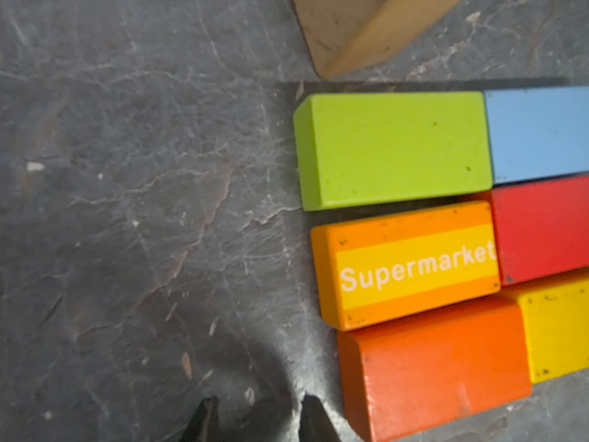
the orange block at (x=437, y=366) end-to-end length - 2.5in
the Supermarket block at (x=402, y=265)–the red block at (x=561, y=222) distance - 2.6in
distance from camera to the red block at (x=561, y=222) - 4.4in
